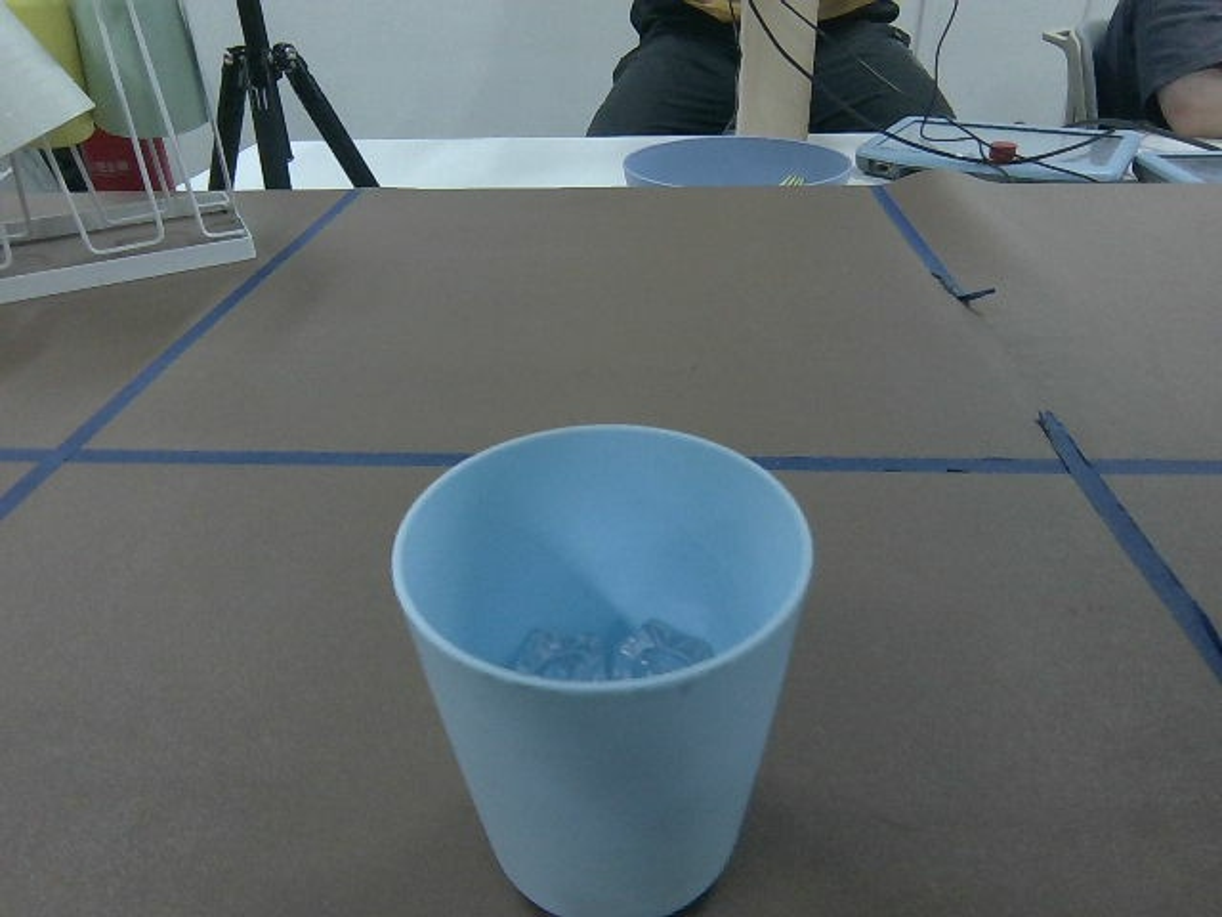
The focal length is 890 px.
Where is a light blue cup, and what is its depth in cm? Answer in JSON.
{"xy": [608, 788], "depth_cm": 15.1}
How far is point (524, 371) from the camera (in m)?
0.421
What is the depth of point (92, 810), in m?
0.217
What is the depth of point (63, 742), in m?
0.236
